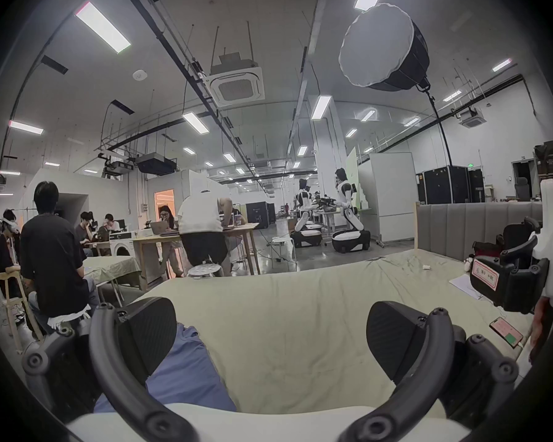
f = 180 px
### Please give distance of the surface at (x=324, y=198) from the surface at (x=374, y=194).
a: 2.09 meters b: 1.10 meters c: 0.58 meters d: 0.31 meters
b

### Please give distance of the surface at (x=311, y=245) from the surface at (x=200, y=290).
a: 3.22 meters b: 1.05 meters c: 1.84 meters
a

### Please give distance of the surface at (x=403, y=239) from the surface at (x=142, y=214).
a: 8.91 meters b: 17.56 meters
a

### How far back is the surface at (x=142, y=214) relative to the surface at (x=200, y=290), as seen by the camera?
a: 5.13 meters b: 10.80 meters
a

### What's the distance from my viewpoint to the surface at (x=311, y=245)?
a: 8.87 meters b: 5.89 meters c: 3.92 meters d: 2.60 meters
c

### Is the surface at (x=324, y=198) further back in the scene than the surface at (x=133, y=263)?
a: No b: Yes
b

